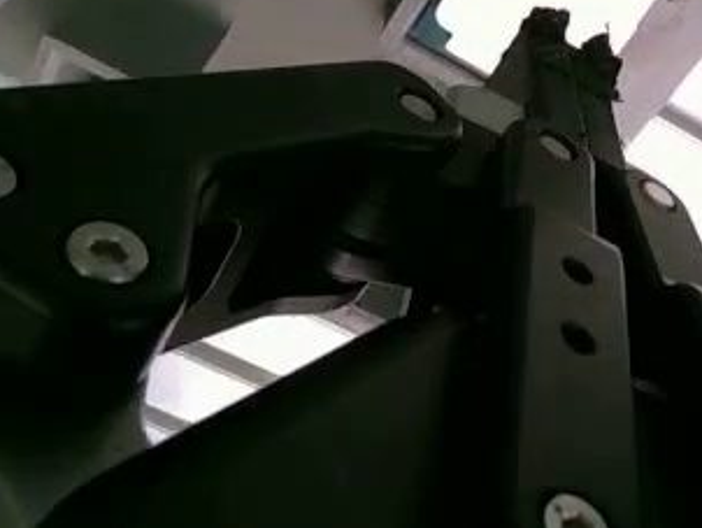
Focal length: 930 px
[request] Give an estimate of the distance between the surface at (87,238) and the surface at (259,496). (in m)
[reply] 0.026
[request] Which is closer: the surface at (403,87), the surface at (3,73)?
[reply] surface at (403,87)
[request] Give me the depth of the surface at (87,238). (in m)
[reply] 0.079
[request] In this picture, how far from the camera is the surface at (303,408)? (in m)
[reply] 0.076
